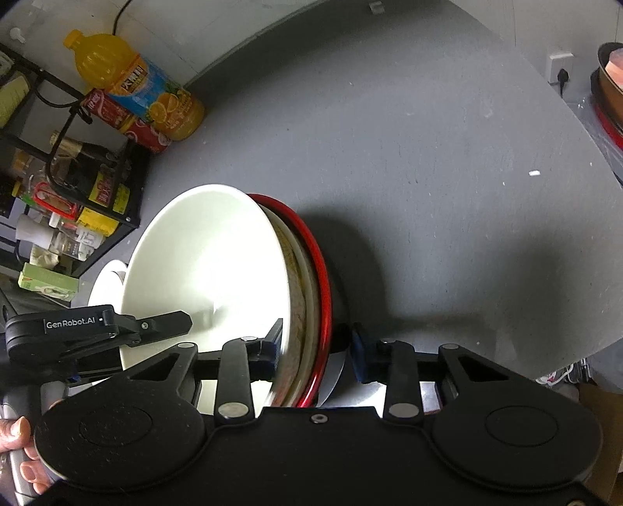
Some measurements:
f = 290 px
- the point at (174, 212) observed depth: 16.1cm
- d_depth(the point at (144, 179), the point at (484, 180)): 26.9cm
- the point at (146, 241) observed depth: 16.5cm
- straight-line distance the point at (484, 180) to the point at (288, 102): 24.5cm
- the point at (549, 218) camera range: 15.6cm
